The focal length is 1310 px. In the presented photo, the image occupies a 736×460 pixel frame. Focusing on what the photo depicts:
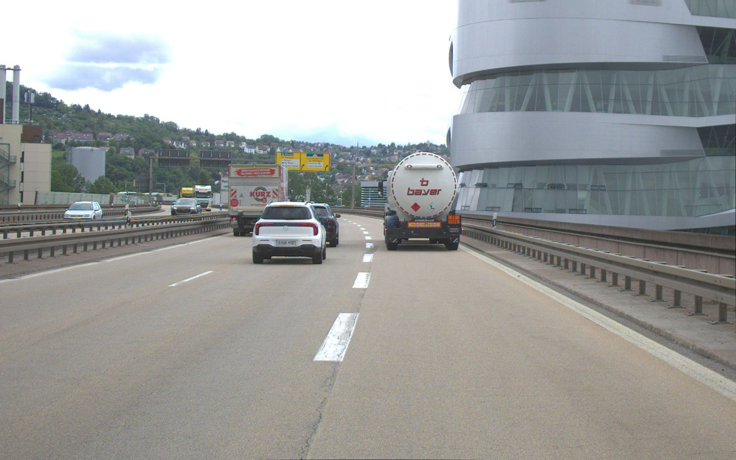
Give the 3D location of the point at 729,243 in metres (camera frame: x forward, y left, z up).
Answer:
(19.95, -5.52, -0.28)

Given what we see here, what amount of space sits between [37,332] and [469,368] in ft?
19.1

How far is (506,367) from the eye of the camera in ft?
41.4

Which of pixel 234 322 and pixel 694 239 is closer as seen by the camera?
pixel 234 322

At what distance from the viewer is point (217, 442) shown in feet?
28.2

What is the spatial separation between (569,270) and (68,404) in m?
20.6

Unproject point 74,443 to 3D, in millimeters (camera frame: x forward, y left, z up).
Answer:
(8521, 1885, -1408)

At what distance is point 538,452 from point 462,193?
118 feet

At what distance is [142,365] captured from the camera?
12642 millimetres

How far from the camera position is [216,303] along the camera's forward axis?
2014 centimetres

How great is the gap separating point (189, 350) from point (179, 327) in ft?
8.50

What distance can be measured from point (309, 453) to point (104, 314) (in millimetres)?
10556

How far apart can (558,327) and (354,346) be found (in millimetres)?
3574

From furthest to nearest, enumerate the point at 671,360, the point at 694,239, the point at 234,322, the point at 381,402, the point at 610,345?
the point at 694,239 > the point at 234,322 > the point at 610,345 > the point at 671,360 > the point at 381,402

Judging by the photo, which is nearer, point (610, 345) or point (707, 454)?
point (707, 454)

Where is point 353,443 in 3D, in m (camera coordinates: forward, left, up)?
(8.49, 0.08, -1.40)

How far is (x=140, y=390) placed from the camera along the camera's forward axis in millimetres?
10985

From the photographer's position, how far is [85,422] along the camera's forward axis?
931 centimetres

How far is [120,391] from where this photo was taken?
35.5ft

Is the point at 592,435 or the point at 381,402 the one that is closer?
the point at 592,435

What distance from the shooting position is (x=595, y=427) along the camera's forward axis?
30.3 feet

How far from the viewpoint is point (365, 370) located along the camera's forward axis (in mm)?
12362

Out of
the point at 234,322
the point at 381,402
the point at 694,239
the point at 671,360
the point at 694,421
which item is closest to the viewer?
the point at 694,421
